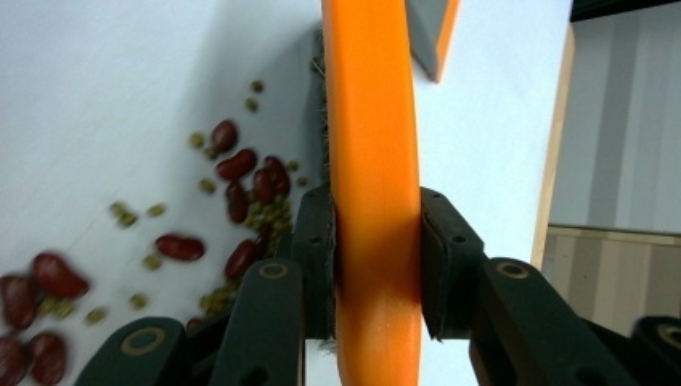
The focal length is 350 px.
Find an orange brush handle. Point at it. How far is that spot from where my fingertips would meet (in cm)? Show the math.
Where the fingertips would meet: at (367, 213), depth: about 11.2 cm
Orange brush handle: at (370, 92), depth: about 8.2 cm
Ahead = object depth - fingertip depth = 8.2 - 11.2 = -3.0 cm
Right of the fingertips: about -0.2 cm
Down from the fingertips: about -3.0 cm
Total distance = sqrt(ahead^2 + right^2 + down^2) = sqrt((-3.0)^2 + (-0.2)^2 + (-3.0)^2) = 4.2 cm
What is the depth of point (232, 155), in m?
0.130
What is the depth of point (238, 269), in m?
0.131
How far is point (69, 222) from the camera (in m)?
0.099
